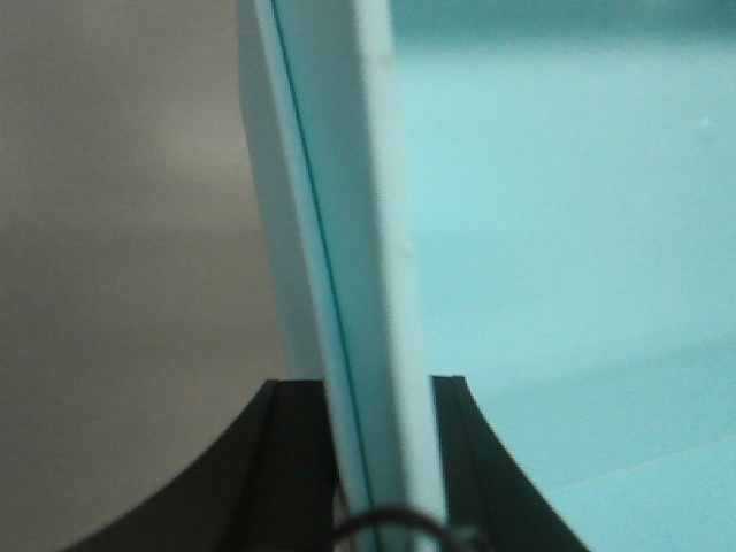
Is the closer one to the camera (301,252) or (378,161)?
(378,161)

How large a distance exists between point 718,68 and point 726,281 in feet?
0.274

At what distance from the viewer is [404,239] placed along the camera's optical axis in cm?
7.3

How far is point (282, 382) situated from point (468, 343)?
11.0cm

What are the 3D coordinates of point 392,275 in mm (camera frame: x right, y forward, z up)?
(5, 74, -3)

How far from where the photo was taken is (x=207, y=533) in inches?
2.50

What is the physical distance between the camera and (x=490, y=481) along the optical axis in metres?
0.076

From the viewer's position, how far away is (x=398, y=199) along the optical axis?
0.243 feet

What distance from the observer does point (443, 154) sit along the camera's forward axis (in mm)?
188

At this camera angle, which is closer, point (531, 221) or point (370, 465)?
point (370, 465)

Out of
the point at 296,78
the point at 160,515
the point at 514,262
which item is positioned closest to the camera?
the point at 160,515

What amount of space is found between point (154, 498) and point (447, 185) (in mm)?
139

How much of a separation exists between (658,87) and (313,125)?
0.167m

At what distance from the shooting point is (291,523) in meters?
0.069

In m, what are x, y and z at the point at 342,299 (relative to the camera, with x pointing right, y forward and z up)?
(-0.002, 0.096, -0.008)

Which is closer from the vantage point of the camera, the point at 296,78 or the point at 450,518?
the point at 450,518

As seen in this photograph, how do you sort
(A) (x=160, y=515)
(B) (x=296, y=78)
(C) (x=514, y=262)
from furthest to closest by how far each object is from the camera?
(C) (x=514, y=262), (B) (x=296, y=78), (A) (x=160, y=515)

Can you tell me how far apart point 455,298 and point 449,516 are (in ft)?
0.435

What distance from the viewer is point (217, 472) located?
77 mm

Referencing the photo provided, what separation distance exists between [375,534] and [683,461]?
0.192 meters

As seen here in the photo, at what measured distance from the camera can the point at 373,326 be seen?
82 millimetres

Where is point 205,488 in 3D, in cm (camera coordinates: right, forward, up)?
(-1.9, 7.3, -3.0)

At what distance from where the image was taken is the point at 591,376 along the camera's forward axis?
21.3cm
